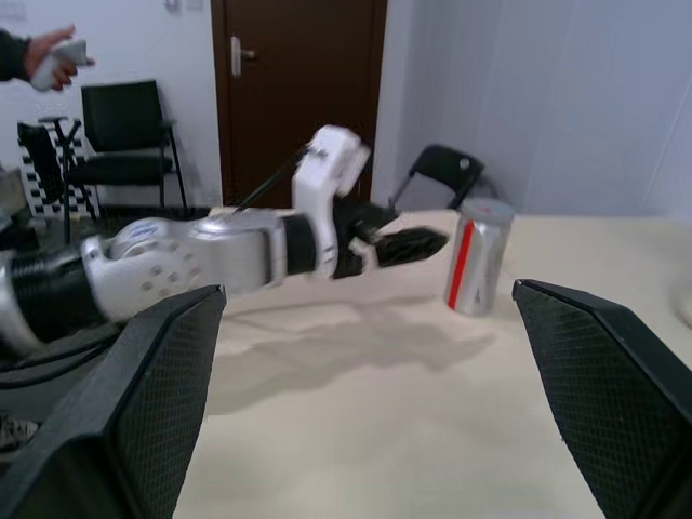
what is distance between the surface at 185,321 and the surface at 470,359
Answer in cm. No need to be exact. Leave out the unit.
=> 31
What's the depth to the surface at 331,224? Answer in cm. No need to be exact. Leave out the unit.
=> 31
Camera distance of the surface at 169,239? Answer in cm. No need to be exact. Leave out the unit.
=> 26
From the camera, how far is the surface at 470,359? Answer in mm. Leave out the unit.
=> 346
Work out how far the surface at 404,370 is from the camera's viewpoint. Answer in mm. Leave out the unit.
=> 328
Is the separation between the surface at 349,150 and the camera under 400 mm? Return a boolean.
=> True
